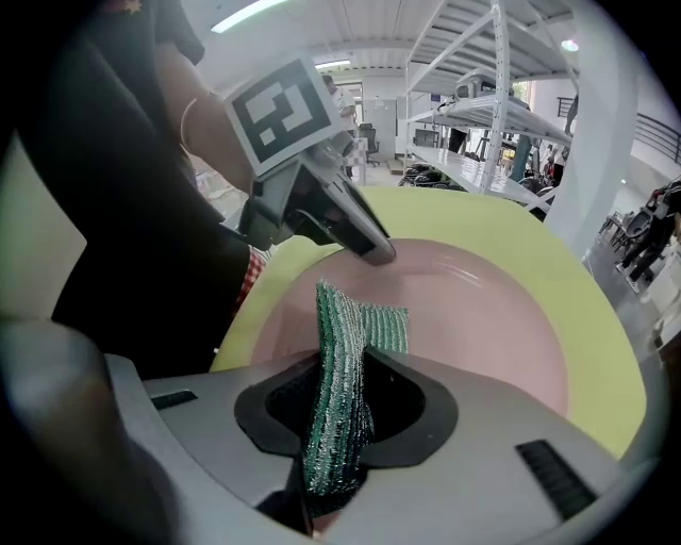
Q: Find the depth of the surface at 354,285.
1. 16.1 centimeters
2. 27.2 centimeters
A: 1
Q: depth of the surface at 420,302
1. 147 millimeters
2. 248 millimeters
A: 1
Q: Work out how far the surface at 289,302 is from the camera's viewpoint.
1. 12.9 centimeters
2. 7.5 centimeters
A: 1
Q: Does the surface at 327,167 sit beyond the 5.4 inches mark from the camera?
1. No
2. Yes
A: 1
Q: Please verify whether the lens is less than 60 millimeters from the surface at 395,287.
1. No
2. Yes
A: 1
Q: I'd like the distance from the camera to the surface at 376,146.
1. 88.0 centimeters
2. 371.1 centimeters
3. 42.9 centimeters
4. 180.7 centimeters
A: 2
